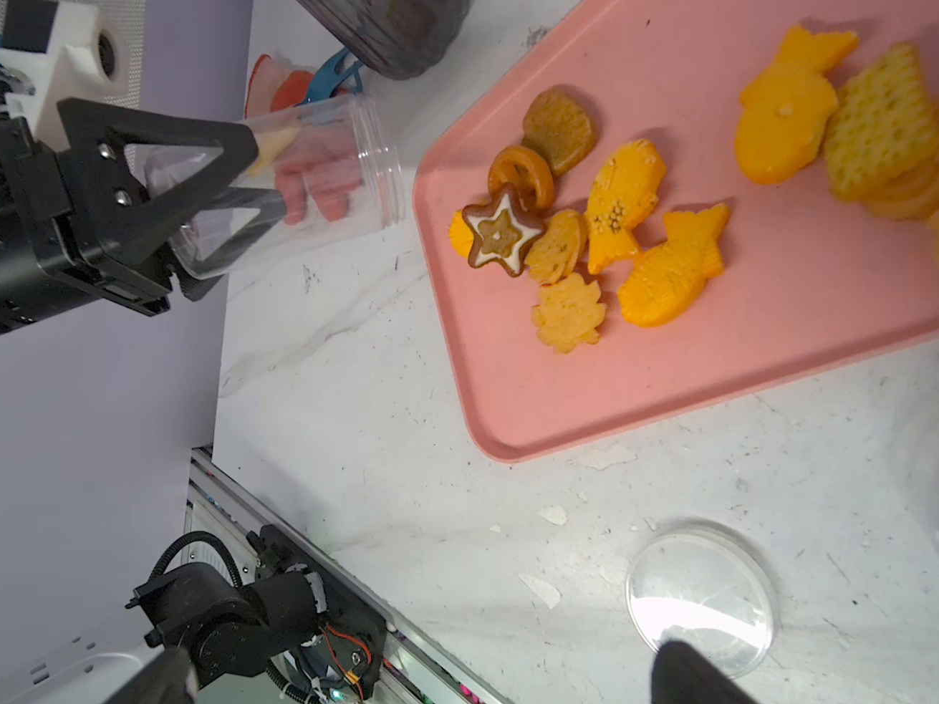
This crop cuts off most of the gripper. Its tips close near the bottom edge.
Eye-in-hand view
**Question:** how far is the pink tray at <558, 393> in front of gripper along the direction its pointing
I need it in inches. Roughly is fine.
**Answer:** Approx. 8 inches.

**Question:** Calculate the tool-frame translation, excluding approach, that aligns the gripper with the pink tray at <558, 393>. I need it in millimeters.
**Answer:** It's 83 millimeters right and 42 millimeters down.

